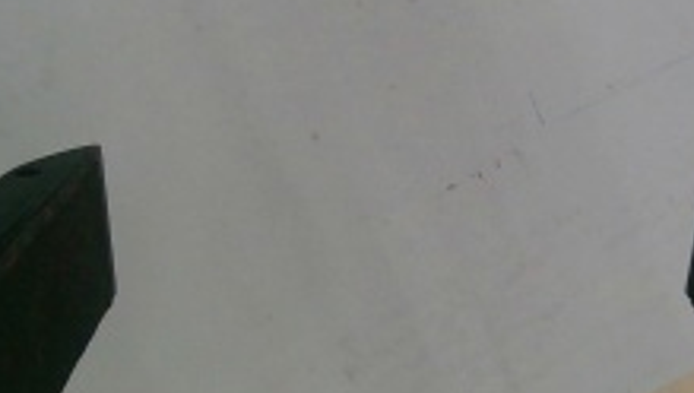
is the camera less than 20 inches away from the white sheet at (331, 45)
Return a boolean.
true

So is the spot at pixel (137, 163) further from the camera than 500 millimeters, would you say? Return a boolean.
false

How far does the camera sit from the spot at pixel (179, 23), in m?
The depth is 0.247 meters.

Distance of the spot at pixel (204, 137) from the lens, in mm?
252 millimeters from the camera.

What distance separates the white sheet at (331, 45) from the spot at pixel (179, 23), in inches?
Best guess: 2.2 inches.

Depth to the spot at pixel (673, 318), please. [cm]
I'd say 29.3 centimeters.

